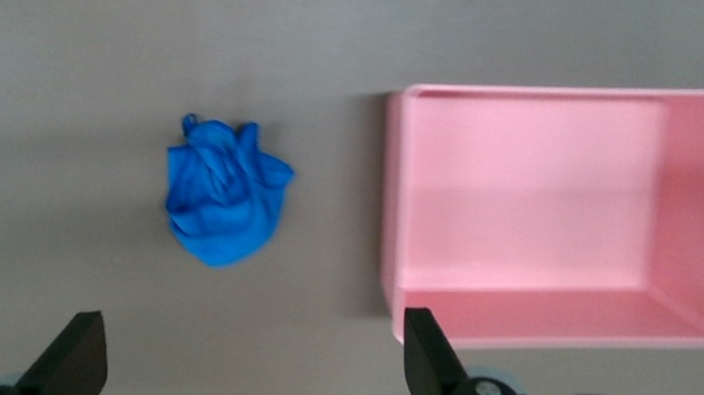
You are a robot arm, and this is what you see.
Q1. Give me the width of the blue cloth, please.
A1. 0.119 m

Q2. Find the depth of the blue cloth.
A2. 0.505 m

Q3. If I'm looking through this camera, how far away is the pink bin?
A3. 0.555 m

